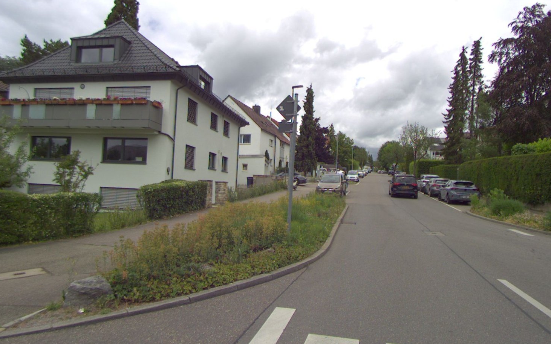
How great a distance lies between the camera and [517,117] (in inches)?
1561

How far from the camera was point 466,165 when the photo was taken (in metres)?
31.6

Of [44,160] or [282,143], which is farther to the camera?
[282,143]

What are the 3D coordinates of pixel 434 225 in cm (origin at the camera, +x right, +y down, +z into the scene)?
(499, 162, 1195)

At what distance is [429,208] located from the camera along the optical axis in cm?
1787

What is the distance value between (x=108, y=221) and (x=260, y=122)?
4255 cm

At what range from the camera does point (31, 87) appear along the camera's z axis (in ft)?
70.3

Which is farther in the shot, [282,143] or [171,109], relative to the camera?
[282,143]

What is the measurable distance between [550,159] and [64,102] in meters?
24.3

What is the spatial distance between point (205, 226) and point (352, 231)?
5.12m

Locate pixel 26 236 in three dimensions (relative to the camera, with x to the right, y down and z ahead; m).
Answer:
(-5.89, 1.48, 8.52)

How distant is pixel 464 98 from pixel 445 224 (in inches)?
1633

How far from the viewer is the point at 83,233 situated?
9249mm

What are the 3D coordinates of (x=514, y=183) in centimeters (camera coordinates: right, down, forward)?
(1317, 62, 2120)

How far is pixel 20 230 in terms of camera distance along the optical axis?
27.6 ft

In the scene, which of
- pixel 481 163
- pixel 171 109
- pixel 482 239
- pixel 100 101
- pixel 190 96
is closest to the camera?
pixel 482 239

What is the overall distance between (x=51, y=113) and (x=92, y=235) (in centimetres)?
1357

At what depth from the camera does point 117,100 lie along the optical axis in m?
18.8

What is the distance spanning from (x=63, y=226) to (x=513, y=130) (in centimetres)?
4989

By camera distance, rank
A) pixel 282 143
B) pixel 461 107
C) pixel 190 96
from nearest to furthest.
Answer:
1. pixel 190 96
2. pixel 461 107
3. pixel 282 143

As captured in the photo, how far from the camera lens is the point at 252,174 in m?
34.8

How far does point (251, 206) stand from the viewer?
8983 mm
